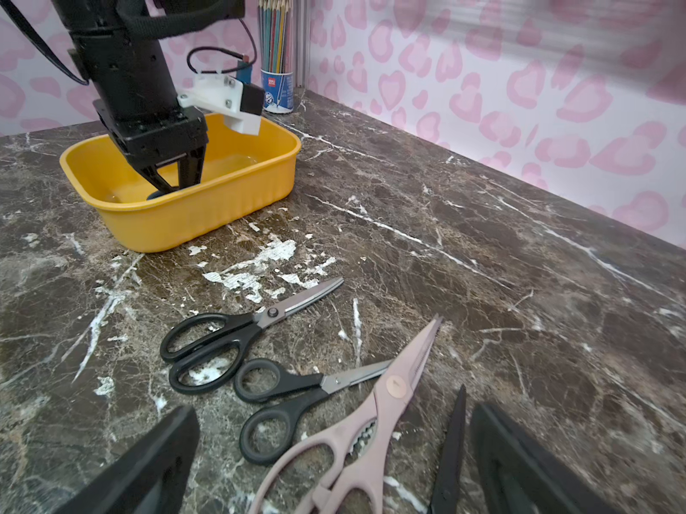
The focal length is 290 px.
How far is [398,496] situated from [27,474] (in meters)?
0.224

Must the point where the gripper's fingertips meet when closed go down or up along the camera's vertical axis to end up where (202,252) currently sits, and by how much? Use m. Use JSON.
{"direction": "up", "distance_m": 0.055}

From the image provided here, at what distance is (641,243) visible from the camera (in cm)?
41.9

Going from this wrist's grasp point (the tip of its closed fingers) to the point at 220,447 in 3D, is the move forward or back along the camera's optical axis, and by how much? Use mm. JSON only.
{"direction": "forward", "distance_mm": 91}

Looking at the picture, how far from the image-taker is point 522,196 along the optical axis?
1.566ft

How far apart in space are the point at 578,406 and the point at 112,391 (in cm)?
35.7

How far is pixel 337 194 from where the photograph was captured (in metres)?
0.422

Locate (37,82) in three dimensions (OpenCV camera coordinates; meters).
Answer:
(-0.513, -0.273, 0.459)

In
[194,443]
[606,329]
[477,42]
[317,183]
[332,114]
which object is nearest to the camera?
[194,443]

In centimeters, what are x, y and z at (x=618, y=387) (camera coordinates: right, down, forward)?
(23.3, 10.3, 25.4)

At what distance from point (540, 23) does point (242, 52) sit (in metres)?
0.594

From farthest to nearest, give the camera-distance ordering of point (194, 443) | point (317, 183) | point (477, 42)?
point (477, 42) → point (317, 183) → point (194, 443)

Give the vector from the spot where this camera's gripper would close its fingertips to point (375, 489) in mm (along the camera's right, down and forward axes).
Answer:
(23, 81, 81)

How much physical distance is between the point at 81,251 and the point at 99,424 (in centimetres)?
18.5

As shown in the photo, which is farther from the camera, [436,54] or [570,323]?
[436,54]

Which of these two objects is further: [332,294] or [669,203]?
[669,203]

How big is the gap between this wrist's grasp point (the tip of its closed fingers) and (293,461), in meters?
0.120

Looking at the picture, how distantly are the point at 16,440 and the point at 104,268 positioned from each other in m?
0.145

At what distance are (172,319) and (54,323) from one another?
93 mm

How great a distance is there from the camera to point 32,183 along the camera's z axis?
35.6 centimetres

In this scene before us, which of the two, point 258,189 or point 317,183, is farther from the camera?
point 317,183

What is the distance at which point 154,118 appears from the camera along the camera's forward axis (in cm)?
23.1

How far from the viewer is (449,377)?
0.241 m

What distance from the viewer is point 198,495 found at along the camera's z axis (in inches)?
6.59

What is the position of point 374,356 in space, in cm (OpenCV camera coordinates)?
(2.6, 7.9, 24.6)

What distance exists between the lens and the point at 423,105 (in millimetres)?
620

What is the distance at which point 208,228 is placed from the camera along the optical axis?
323 mm
